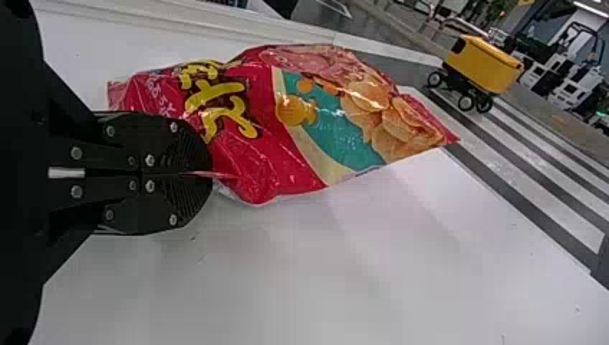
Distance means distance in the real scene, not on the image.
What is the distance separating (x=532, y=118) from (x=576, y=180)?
6.769 ft

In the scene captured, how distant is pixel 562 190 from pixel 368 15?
513.3cm

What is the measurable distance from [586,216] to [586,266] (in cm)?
95.3

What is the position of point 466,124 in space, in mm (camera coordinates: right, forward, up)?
(1704, 3379, 510)

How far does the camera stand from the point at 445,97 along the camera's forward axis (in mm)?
3962

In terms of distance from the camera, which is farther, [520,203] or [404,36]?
[404,36]

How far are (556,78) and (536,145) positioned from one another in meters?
4.600

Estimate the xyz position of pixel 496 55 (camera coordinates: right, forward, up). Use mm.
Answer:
(2132, 3532, 1323)

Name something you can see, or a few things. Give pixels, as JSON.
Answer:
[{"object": "glossy red bag", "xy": [287, 135]}]

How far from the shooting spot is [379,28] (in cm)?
594.5

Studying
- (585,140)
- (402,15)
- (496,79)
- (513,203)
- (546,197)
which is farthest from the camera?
(402,15)

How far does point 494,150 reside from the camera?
10.228 feet

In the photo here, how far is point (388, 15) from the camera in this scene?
6876 millimetres

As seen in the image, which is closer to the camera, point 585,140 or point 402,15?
point 585,140

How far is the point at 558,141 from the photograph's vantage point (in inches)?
180.56

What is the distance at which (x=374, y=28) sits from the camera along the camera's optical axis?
18.755ft

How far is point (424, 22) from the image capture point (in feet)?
23.703

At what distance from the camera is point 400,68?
4148 mm
